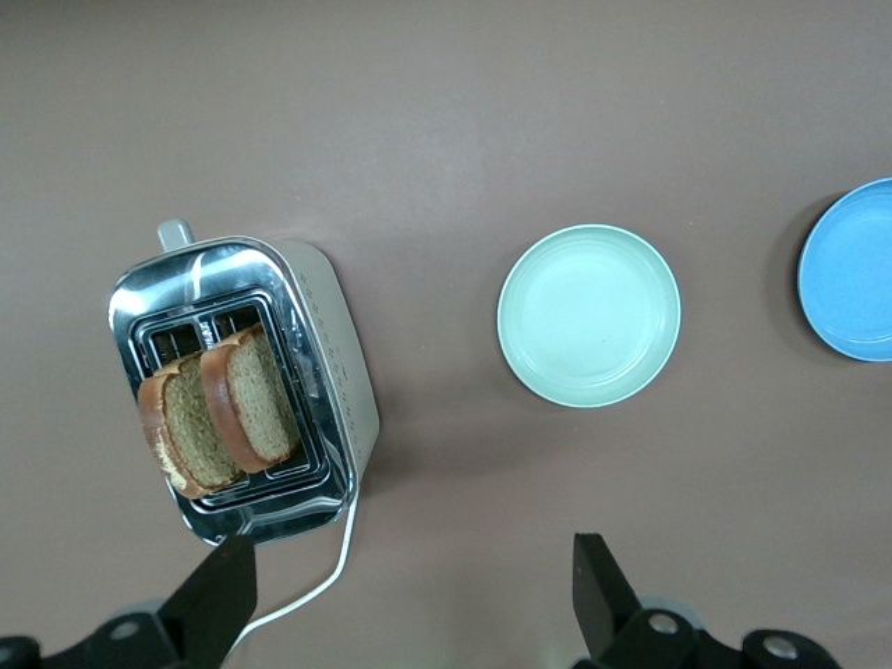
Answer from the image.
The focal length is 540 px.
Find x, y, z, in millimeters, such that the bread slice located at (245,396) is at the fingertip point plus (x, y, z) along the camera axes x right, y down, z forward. (-141, -21, 235)
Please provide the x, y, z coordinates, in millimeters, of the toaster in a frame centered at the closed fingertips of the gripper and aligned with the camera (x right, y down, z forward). (-176, -99, 245)
